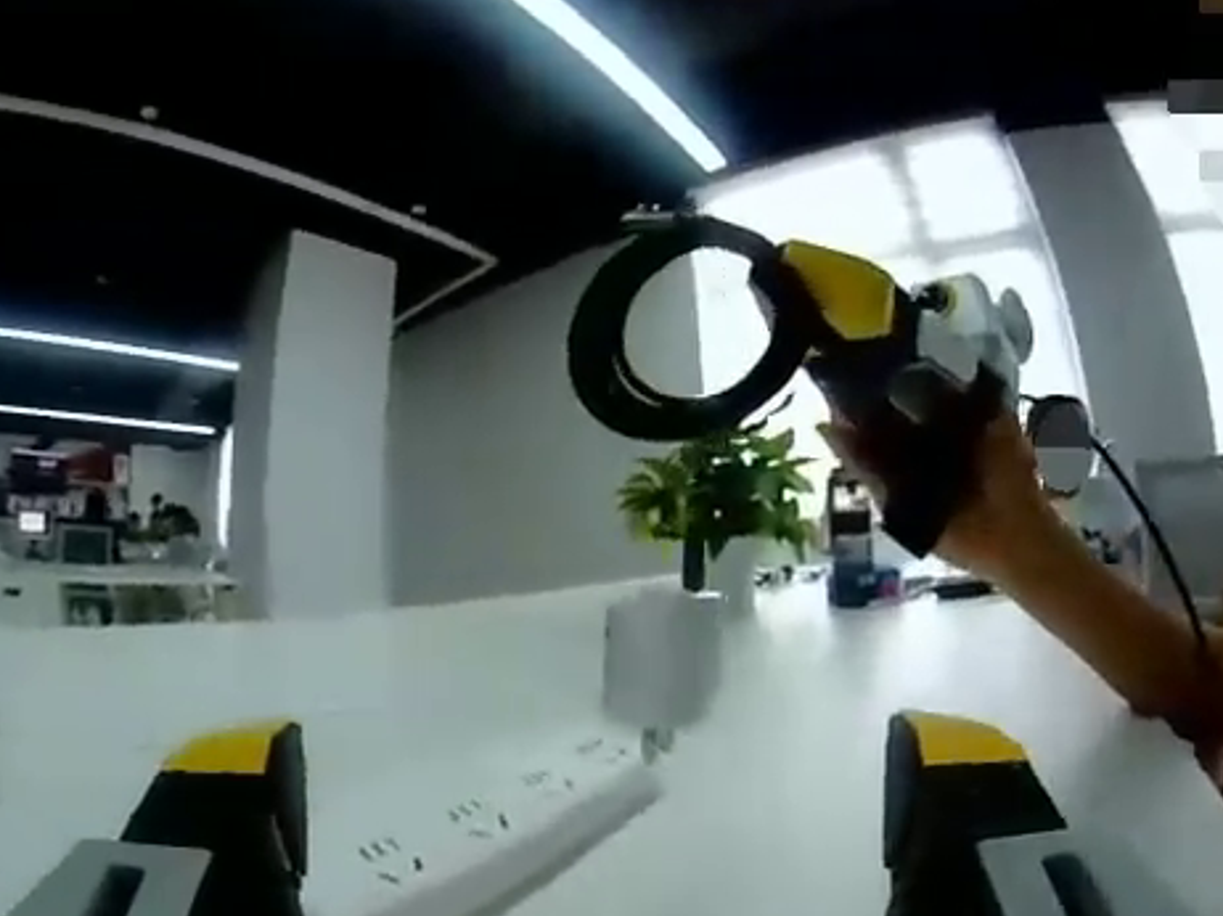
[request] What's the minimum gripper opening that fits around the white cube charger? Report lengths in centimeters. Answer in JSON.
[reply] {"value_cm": 3.8}
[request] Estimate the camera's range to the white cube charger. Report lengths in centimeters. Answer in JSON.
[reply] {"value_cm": 17.4}
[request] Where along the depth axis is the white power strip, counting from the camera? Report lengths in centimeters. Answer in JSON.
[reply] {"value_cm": 18.4}
